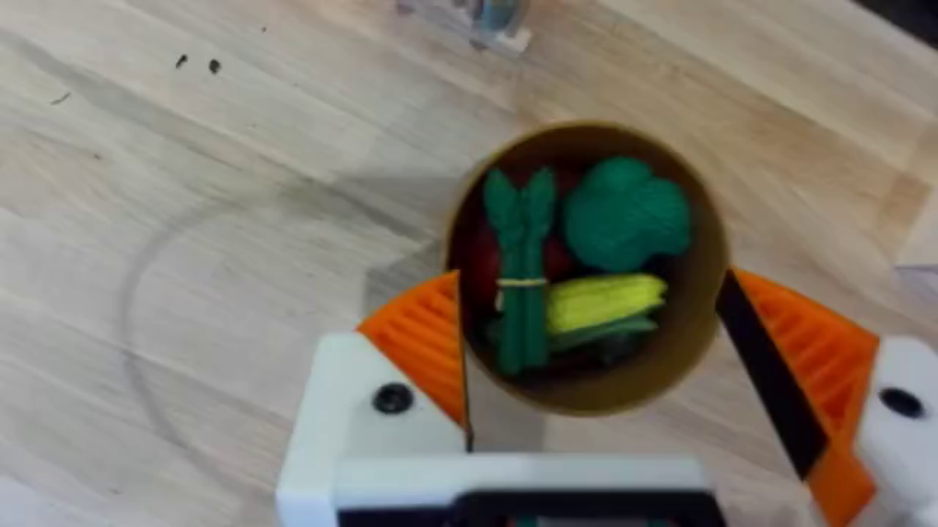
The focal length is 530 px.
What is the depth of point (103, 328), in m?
0.310
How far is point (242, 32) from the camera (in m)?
0.320
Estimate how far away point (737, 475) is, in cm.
35.7
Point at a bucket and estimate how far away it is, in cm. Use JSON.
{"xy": [575, 388], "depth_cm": 28.1}
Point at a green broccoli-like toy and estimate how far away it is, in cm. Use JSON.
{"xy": [626, 210], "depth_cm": 23.8}
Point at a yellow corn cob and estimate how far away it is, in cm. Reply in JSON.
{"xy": [591, 300], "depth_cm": 25.9}
